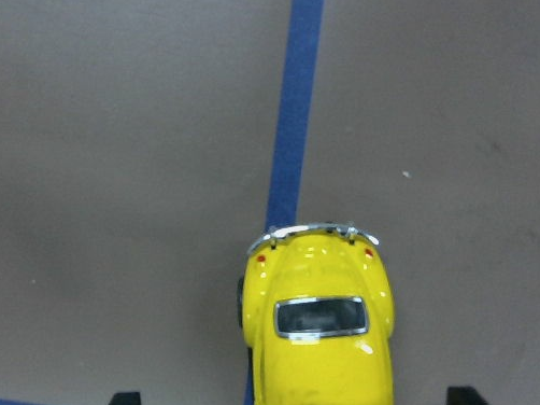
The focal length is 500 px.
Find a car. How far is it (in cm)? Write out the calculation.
Position in the image: (314, 297)
Edge pixels: (252, 352), (388, 349)
Apparent size = sqrt((388 - 252)**2 + (352 - 349)**2) = 136 px
Real size ~ 3.9 cm
Distance = focal length * real size / apparent size = 500 * 3.9 / 136 = 14.3 cm
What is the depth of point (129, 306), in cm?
18.0
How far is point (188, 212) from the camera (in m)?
0.175
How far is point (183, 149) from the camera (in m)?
0.172
